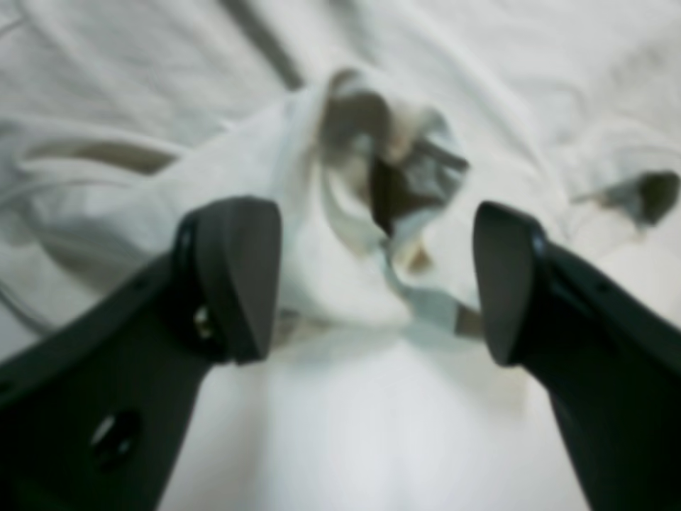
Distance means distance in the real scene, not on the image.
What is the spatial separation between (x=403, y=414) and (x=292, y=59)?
0.640 feet

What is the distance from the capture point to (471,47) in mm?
204

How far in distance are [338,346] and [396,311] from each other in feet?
0.117

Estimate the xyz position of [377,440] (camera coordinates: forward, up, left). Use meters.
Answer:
(0.218, -0.104, -0.022)

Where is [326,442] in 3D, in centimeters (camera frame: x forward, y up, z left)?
(21.1, -10.1, 0.7)

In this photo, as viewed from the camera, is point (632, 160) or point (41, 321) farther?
point (632, 160)

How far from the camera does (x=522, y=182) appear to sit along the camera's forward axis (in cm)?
22.1

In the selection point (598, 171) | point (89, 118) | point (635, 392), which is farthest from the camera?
point (598, 171)

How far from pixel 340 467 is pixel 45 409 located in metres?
0.190

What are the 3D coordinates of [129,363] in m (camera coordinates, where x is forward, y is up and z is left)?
(0.070, -0.018, 0.036)

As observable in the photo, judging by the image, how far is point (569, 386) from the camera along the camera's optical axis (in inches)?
2.82

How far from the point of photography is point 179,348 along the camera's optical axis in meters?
0.083

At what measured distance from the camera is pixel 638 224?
246 mm

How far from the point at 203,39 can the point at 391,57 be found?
0.088m

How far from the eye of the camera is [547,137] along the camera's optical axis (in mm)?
221

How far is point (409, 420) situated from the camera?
222mm

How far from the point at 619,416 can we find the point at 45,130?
0.688 feet

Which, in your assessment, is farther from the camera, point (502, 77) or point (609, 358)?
point (502, 77)

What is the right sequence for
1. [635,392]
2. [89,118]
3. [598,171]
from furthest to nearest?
[598,171], [89,118], [635,392]

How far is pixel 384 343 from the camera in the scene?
0.212m

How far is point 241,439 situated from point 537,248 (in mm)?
179

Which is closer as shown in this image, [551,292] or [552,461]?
[551,292]

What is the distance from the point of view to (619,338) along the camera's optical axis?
5.8 cm
